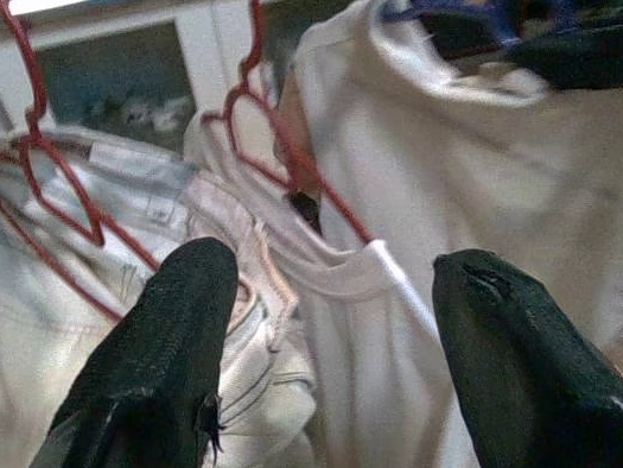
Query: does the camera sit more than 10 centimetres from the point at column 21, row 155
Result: yes
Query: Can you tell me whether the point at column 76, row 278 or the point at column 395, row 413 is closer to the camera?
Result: point at column 395, row 413
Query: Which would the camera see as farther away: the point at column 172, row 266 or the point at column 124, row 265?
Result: point at column 124, row 265
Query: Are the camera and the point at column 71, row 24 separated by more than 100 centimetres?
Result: no
